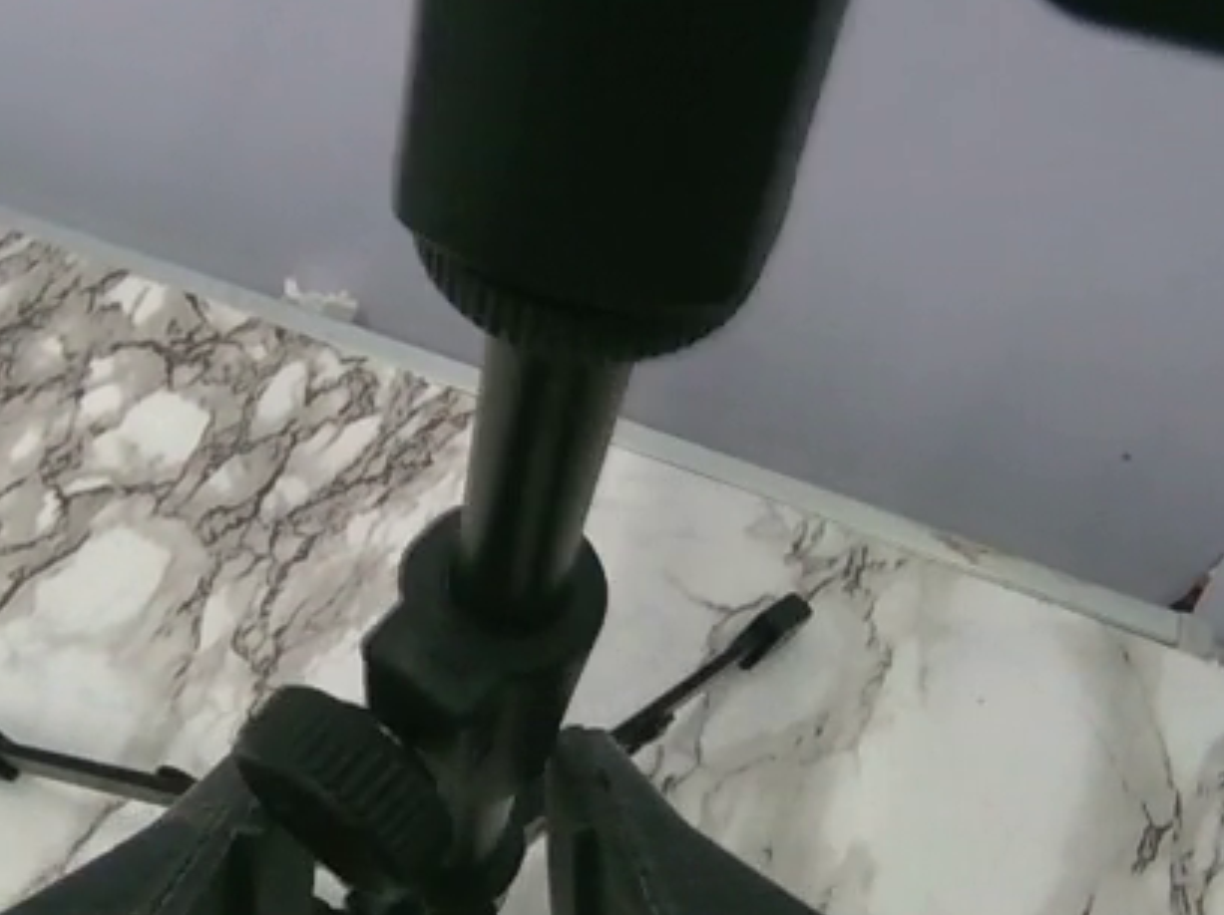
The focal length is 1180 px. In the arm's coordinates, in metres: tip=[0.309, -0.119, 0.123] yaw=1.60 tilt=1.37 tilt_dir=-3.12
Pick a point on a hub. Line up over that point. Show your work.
Hub: at (414, 737)
Spot straight below the gripper: (432, 762)
Gap right in the picture ≈ -0.002 m
Gap up in the picture ≈ -0.005 m, ignoring height (the point only appears above the landing spot because of the viewpoint)
Picture right, in the arm's axes = (cos(yaw), sin(yaw)) = (cos(1.60), sin(1.60)) = (-0.029, 1.000)
Picture up, in the arm's axes = (-sin(yaw), cos(yaw)) = (-1.000, -0.029)
Move = gap right × picture right + gap up × picture up = -0.002 × (-0.029, 1.000) + (-0.005) × (-1.000, -0.029) = (0.005, -0.002) m
Target = tip + move = (0.309, -0.119) + (0.005, -0.002) = (0.314, -0.121) m
Distance to move = √(0.005² + (-0.002)²) = 0.005 m
Already lined up (within 0.02 m)? 0.005 < 0.02, so yes
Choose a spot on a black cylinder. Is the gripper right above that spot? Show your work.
Black cylinder: at (620, 94)
Spot straight below the gripper: (432, 762)
Gap right in the picture ≈ 0.011 m
Gap up in the picture ≈ 0.014 m
Picture right, in the arm's axes = (cos(yaw), sin(yaw)) = (cos(1.60), sin(1.60)) = (-0.029, 1.000)
Picture up, in the arm's axes = (-sin(yaw), cos(yaw)) = (-1.000, -0.029)
Move = gap right × picture right + gap up × picture up = 0.011 × (-0.029, 1.000) + 0.014 × (-1.000, -0.029) = (-0.014, 0.011) m
Target = tip + move = (0.309, -0.119) + (-0.014, 0.011) = (0.295, -0.108) m
Distance to move = √((-0.014)² + 0.011²) = 0.018 m
Lined up (within 0.02 m)? 0.018 < 0.02, so yes
